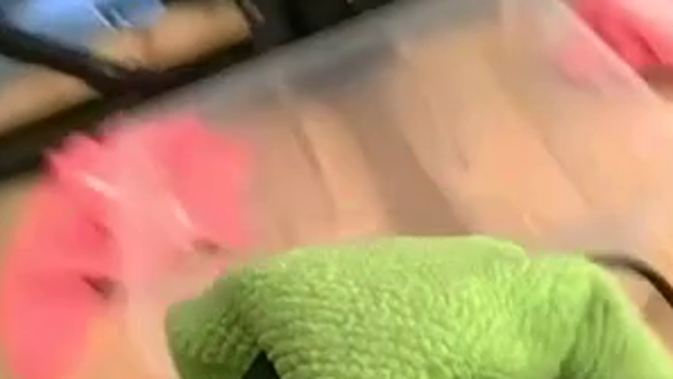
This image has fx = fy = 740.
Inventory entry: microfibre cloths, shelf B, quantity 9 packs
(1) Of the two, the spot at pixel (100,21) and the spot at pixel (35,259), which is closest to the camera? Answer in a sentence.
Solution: I'd say the spot at pixel (35,259).
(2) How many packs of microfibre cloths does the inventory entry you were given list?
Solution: 9 packs
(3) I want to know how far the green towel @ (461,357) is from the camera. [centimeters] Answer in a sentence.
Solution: It's 9.0 centimetres away.
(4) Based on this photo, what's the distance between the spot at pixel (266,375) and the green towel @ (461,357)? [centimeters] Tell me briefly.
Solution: About 2.4 centimetres.
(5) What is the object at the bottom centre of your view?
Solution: It is a fuzzy green cloth that looks like a towel.
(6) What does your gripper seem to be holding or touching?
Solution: It seems to be holding the green cloth, though the gripper itself is hard to make out.
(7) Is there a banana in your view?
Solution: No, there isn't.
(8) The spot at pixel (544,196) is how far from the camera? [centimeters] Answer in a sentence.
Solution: I'd estimate 51.2 centimetres.
